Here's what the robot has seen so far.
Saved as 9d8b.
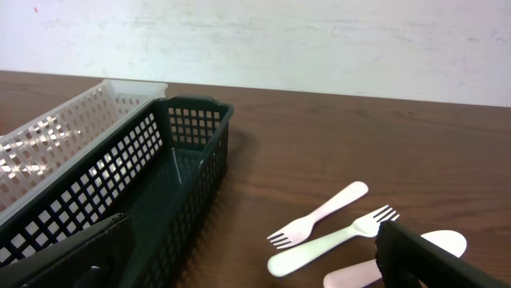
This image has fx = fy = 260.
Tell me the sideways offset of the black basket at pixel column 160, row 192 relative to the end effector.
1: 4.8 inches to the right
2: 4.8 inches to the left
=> 2
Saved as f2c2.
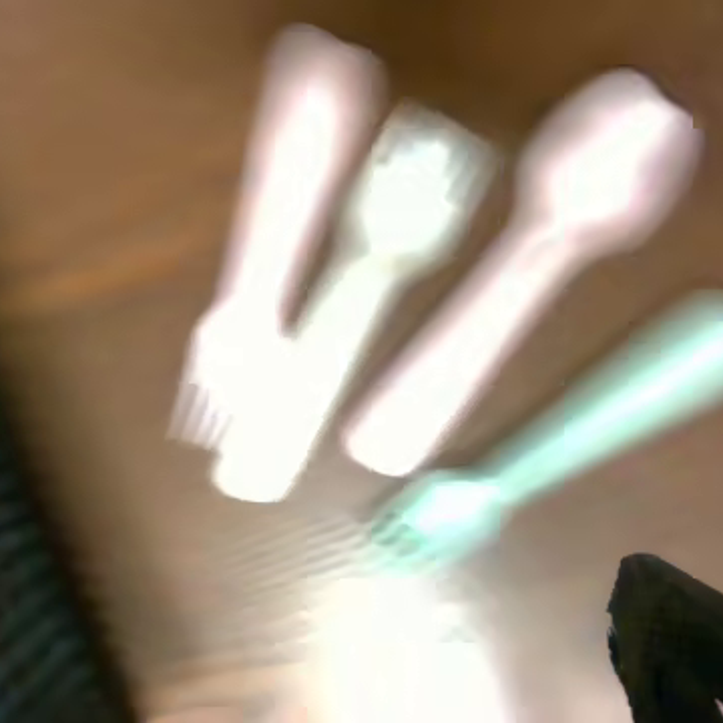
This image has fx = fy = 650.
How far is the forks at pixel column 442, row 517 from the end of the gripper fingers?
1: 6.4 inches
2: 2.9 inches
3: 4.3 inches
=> 1
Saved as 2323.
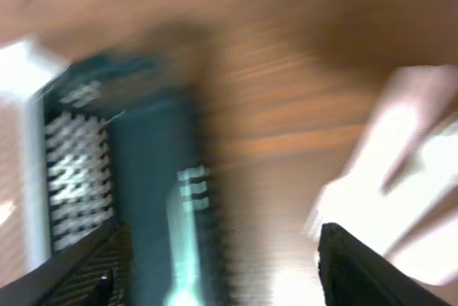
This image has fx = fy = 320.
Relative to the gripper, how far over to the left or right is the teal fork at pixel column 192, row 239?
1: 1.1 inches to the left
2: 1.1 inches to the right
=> 1
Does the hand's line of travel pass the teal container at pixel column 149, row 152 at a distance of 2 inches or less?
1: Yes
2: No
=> 2
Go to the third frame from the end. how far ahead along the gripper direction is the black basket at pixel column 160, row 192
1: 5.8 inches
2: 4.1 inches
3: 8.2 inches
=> 3
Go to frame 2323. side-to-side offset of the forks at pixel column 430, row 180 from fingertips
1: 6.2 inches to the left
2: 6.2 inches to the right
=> 2
